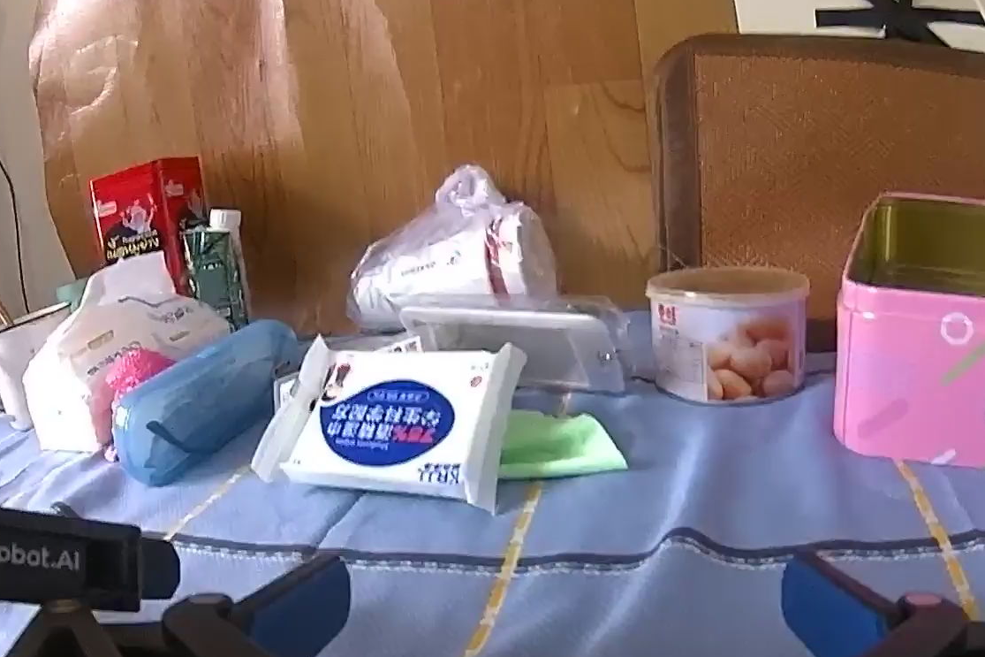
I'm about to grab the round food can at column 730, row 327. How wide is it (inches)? Something like 3.0 inches.
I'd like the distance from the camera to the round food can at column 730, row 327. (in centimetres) It's 29.4 centimetres away.
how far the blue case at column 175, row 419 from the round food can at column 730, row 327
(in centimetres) I'd say 27.4 centimetres.
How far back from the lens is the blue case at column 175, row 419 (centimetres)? Roughly 29.0 centimetres.
